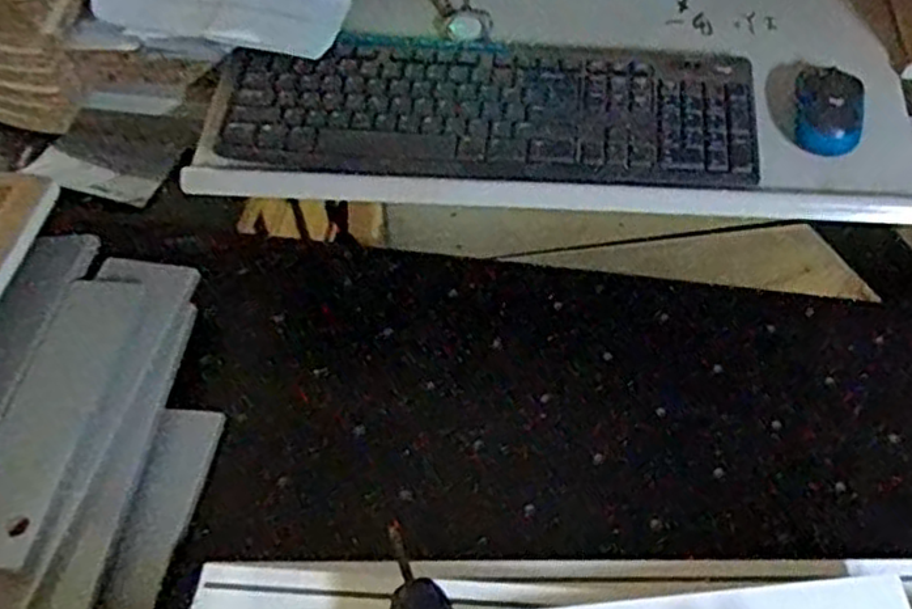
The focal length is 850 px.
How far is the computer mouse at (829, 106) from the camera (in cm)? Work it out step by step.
Edges: (828, 67), (828, 157)
Actual span ≈ 7.7 cm
Span in pixels = 157 − 67 = 90 px
Depth = focal length × actual span ÷ span in pixels = 850 × 7.7 ÷ 90 = 72.7 cm
